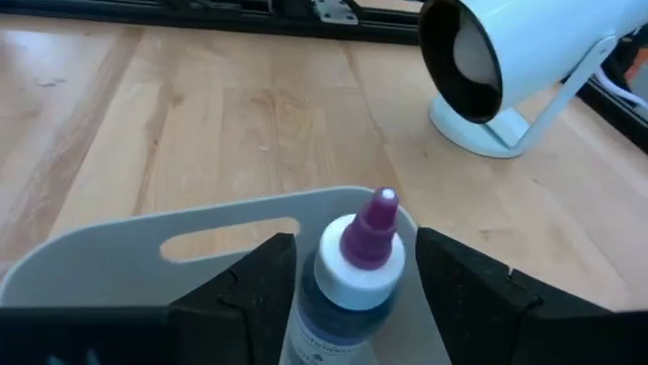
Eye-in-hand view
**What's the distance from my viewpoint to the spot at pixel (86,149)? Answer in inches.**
9.4 inches

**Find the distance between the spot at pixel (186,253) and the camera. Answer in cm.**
19.6 centimeters

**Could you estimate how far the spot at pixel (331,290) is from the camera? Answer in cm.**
9.4 centimeters

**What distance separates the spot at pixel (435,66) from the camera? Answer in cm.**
30.1 centimeters

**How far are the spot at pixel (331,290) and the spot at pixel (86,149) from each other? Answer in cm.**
23.6 centimeters

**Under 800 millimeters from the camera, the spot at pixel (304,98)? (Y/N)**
Y

